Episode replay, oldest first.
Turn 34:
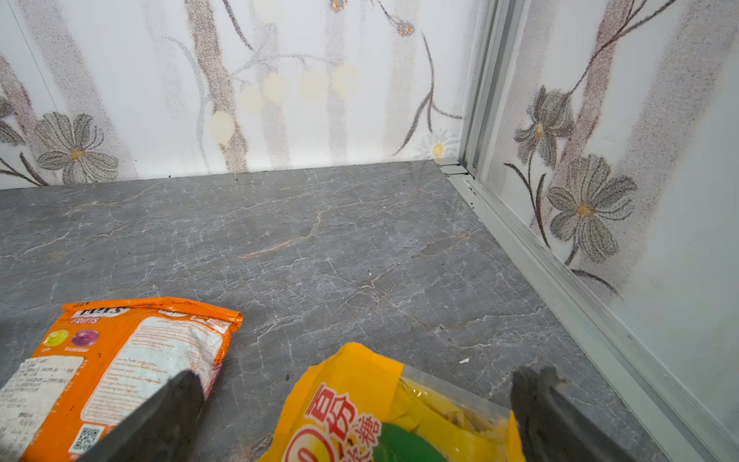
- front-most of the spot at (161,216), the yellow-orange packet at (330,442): yellow-orange packet at (330,442)
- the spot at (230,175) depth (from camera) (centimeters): 43.3
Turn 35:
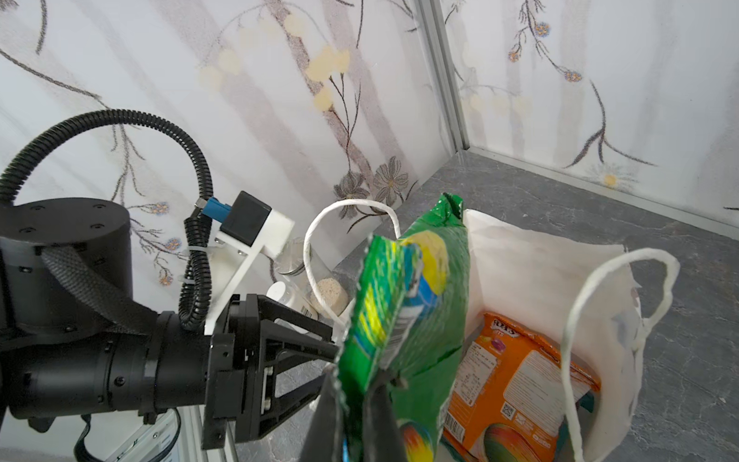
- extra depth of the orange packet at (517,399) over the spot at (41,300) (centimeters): 18.9
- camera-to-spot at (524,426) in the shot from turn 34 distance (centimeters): 9.4
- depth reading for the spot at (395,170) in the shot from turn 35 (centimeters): 72.4
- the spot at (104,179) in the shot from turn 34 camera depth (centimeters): 44.4
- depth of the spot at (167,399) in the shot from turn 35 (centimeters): 20.3
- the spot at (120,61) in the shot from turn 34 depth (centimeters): 37.4
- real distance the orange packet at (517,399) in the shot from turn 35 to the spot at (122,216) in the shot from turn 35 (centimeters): 38.7
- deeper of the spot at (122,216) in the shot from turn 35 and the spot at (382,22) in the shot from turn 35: spot at (382,22) in the shot from turn 35
